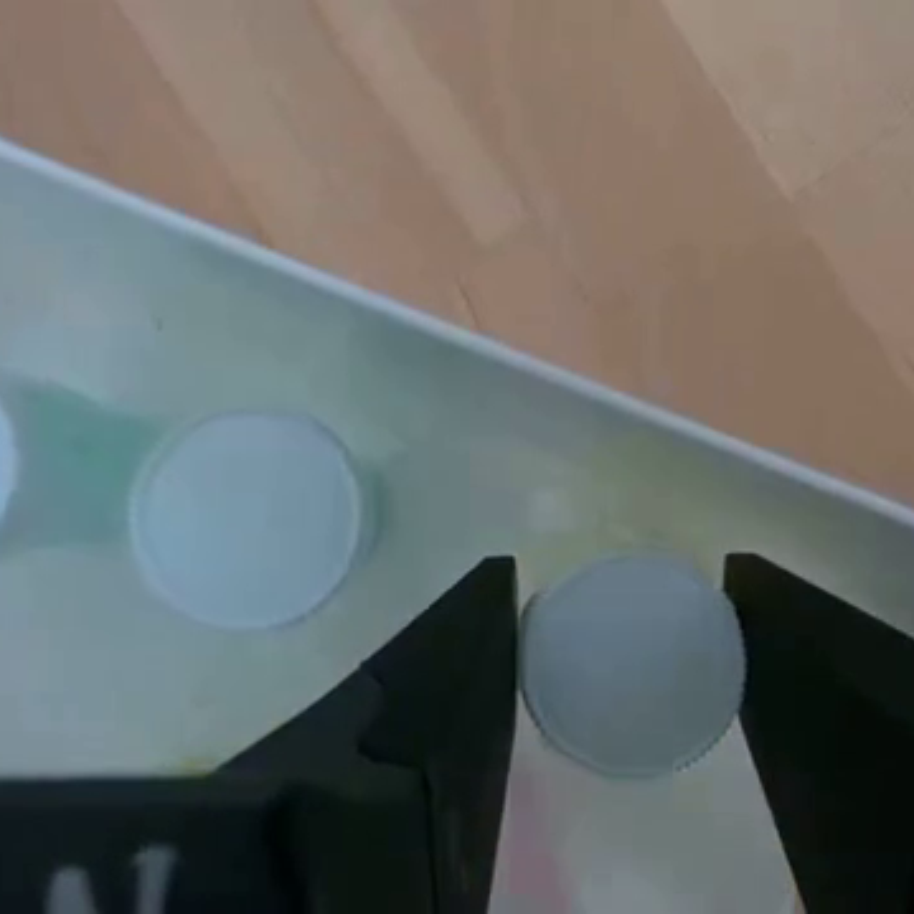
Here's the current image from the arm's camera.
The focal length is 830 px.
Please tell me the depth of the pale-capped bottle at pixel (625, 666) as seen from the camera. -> 0.093 meters
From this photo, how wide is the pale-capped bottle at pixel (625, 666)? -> 0.025 meters
